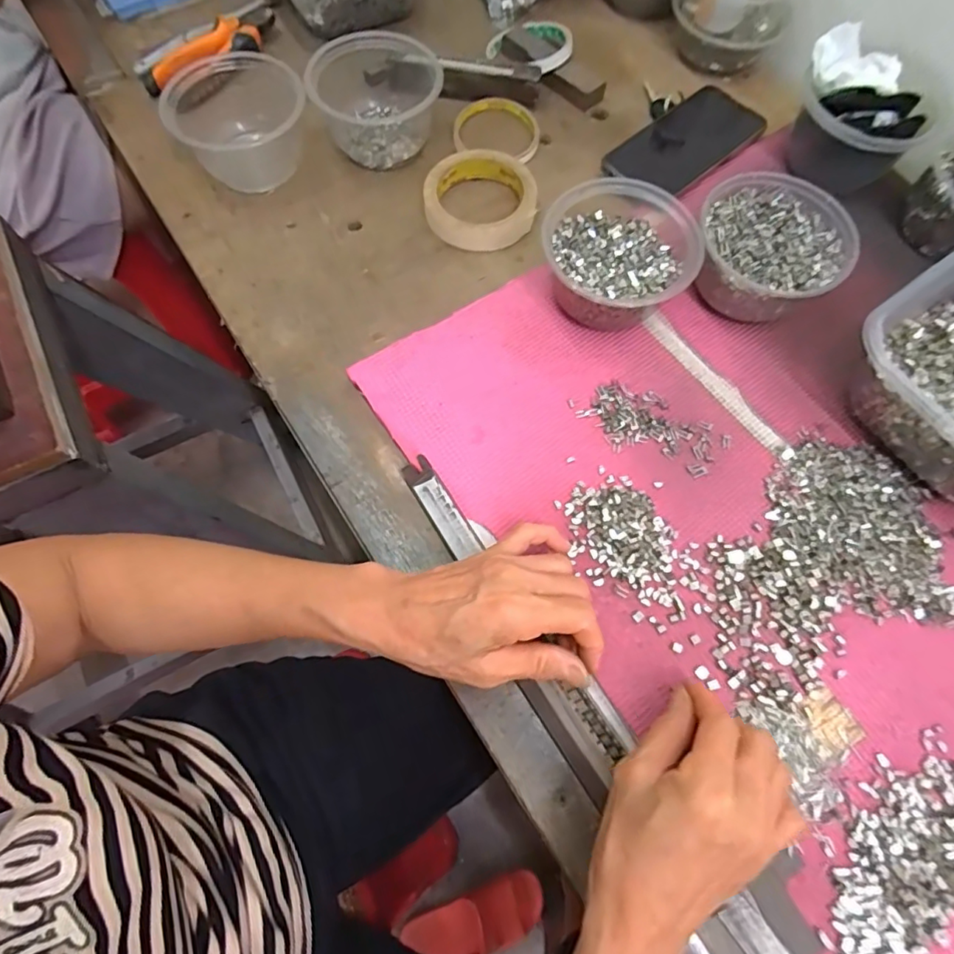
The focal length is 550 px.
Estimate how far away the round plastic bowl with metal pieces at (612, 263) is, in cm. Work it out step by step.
Edge pixels: (542, 245), (703, 245)
Physical size ≈ 12.6 cm
Size in pixels = 703 - 542 = 161 px
Distance = focal length × physical size / size in pixels = 550 × 12.6 / 161 = 43.0 cm
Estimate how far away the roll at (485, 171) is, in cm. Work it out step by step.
Edge pixels: (423, 200), (537, 200)
Physical size ≈ 10.1 cm
Size in pixels = 537 - 423 = 114 px
Distance = focal length × physical size / size in pixels = 550 × 10.1 / 114 = 48.7 cm
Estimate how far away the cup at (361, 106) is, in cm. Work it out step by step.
Edge pixels: (374, 29), (374, 170)
Physical size ≈ 12.8 cm
Size in pixels = 170 - 29 = 141 px
Distance = focal length × physical size / size in pixels = 550 × 12.8 / 141 = 49.9 cm
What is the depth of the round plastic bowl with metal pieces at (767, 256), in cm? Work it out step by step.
Edge pixels: (705, 244), (860, 244)
Physical size ≈ 12.3 cm
Size in pixels = 860 - 705 = 155 px
Distance = focal length × physical size / size in pixels = 550 × 12.3 / 155 = 43.6 cm
